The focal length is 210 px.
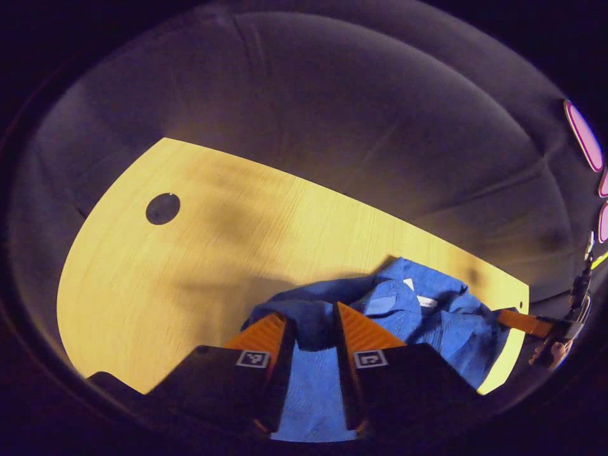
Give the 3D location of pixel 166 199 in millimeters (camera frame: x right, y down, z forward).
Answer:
(-216, -51, 261)

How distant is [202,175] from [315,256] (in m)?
0.228

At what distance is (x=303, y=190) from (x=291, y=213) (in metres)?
0.047

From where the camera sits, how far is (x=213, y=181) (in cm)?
28.9

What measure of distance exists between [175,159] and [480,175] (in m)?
0.466

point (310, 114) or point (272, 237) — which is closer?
point (310, 114)

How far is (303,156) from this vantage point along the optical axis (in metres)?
0.259

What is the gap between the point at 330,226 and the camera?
28.7 centimetres

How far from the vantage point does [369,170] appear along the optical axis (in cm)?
24.1

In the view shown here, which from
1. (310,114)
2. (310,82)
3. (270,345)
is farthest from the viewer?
(310,114)

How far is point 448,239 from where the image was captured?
0.984ft

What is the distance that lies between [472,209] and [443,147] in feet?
0.418

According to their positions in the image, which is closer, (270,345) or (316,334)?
(270,345)

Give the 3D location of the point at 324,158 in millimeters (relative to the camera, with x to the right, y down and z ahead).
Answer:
(26, -103, 250)

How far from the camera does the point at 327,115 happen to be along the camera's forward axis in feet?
0.616

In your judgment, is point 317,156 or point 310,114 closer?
point 310,114

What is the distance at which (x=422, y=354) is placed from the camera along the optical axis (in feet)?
0.185

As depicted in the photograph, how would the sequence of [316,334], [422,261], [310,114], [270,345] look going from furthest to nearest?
1. [422,261]
2. [310,114]
3. [316,334]
4. [270,345]

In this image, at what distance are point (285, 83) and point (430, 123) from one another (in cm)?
15.5

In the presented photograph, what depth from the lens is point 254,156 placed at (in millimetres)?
286

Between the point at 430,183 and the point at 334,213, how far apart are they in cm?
14.7

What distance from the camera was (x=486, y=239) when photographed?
0.830ft

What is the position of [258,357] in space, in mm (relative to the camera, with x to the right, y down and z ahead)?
(-20, 62, 67)
